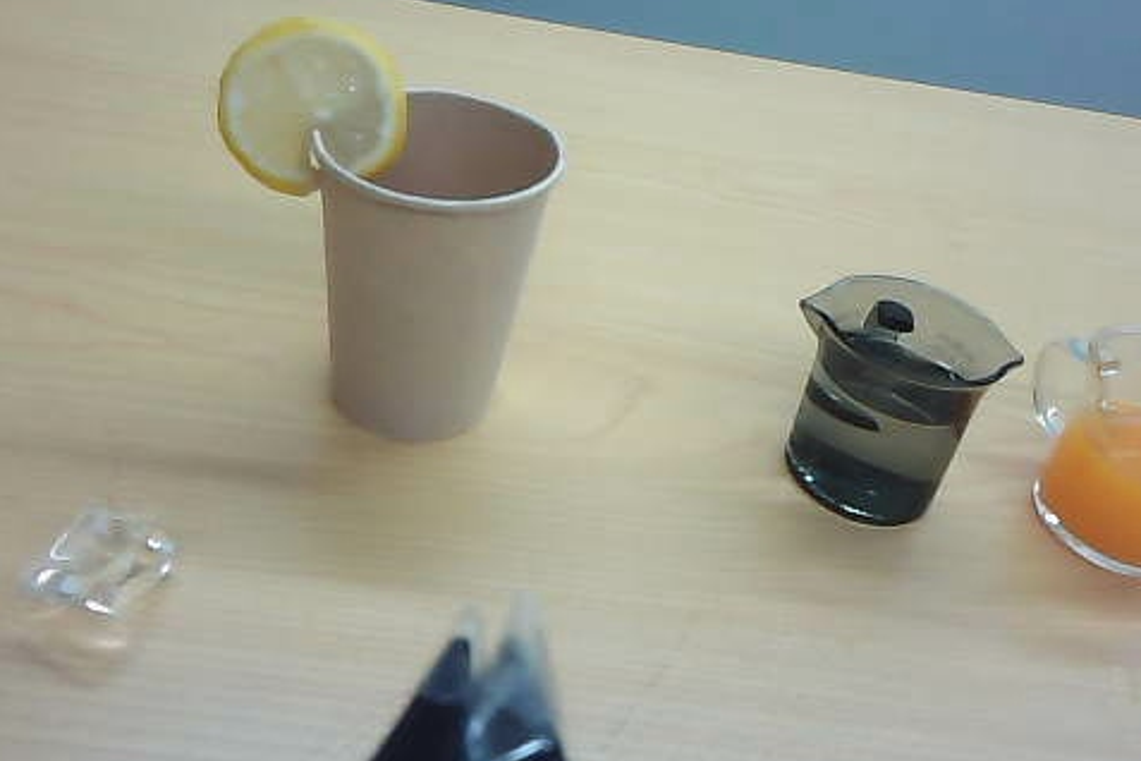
### From the lemon slice at [309, 101], how far is the loose ice cube at [96, 565]? Use centimetres.
around 13.4 cm

### Before I do anything, I need to know how wide the lemon slice at [309, 101] is. Use centimetres.
around 5.3 cm

